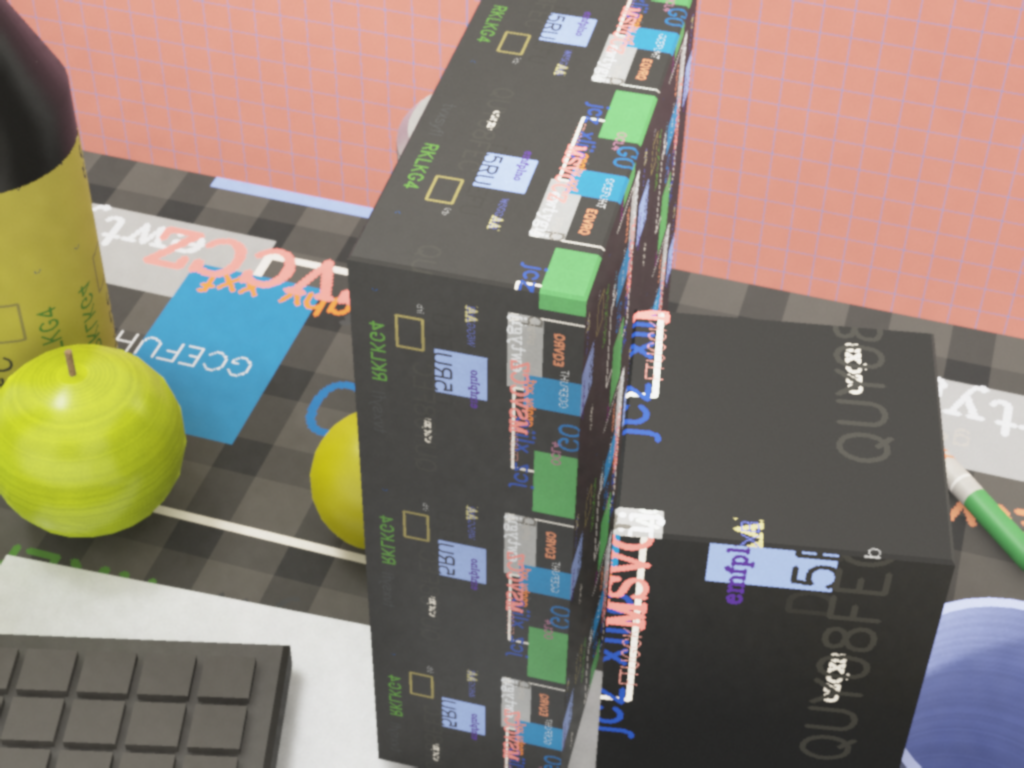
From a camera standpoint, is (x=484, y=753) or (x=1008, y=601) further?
(x=484, y=753)

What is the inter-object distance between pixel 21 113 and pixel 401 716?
0.741 feet

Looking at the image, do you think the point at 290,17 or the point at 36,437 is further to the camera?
the point at 290,17

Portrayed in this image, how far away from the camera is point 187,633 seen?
1.966 feet

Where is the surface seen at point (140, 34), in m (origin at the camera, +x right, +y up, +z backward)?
(-0.203, 0.191, -0.980)

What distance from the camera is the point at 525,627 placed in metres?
0.501

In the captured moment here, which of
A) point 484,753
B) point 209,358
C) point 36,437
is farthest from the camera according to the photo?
point 209,358

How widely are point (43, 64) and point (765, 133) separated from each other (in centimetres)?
42.5

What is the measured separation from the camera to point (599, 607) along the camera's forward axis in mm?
567

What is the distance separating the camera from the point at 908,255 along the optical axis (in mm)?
926

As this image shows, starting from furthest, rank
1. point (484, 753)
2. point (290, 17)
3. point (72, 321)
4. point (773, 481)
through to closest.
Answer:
point (290, 17) → point (72, 321) → point (484, 753) → point (773, 481)

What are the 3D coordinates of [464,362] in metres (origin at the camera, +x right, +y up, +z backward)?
(-0.012, 0.005, -0.438)

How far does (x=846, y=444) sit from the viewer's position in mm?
388

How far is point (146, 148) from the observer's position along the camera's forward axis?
1.034m

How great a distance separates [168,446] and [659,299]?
0.174m

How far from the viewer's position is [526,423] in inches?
17.60

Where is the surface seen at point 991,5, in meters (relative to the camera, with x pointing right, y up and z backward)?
(0.219, 0.173, -0.821)

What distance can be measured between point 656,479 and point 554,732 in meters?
0.173

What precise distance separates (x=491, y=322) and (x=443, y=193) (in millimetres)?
38

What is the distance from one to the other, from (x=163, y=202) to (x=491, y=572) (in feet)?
1.131

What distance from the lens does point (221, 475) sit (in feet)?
2.149

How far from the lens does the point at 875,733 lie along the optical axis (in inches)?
15.90

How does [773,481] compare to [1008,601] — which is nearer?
[773,481]
